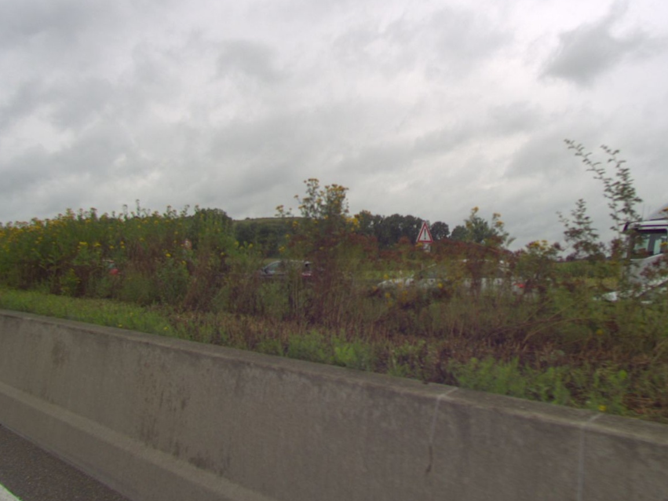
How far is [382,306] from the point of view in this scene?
5340 mm

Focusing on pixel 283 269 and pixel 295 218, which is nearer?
pixel 295 218

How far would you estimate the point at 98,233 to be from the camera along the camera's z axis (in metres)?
9.55

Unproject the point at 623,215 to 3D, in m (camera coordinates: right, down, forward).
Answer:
(1.67, -0.19, 3.23)

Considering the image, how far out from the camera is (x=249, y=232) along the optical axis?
589cm

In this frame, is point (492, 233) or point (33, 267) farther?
point (33, 267)

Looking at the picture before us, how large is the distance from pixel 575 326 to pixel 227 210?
4755mm

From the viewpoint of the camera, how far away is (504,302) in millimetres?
3954

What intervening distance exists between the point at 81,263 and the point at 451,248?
6.86 m

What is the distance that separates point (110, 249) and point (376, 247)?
531cm

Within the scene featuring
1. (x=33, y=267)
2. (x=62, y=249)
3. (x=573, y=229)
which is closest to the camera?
(x=573, y=229)

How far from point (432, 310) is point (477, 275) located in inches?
18.4

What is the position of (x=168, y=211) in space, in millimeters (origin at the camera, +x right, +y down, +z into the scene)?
(-2166, -498, 7797)

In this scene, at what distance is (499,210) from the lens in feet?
13.0

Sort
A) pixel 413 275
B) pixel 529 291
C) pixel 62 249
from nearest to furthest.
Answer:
pixel 529 291, pixel 413 275, pixel 62 249

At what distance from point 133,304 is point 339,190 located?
340 centimetres

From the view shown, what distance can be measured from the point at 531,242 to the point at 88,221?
24.6 ft

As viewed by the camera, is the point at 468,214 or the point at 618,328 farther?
the point at 468,214

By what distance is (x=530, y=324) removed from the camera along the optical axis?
14.5 feet

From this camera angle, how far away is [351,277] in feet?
15.9

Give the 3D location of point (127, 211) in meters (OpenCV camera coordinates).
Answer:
(-2.75, -0.52, 7.98)

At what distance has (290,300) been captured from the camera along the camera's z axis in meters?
5.72

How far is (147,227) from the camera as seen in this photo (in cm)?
820
